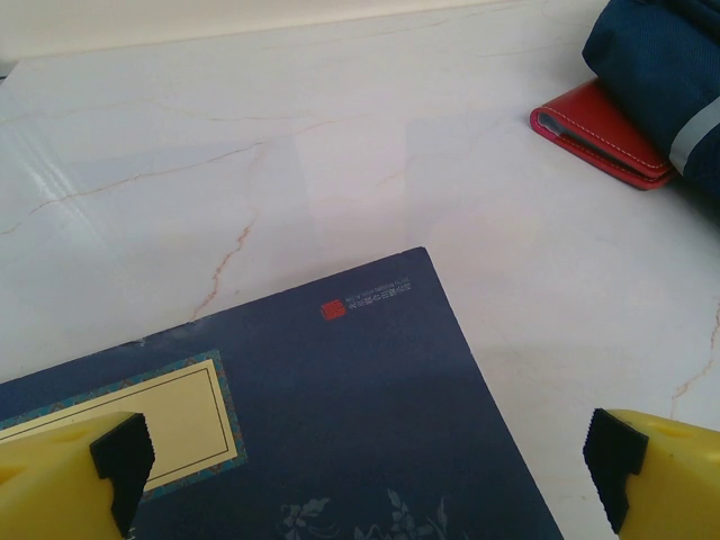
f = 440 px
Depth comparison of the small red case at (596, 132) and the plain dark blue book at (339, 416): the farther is the small red case.
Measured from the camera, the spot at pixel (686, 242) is 0.195 metres away.
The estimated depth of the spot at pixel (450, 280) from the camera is 0.192 metres.
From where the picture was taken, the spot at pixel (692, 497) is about 0.066 metres away.
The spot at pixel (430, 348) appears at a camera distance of 0.134 metres.
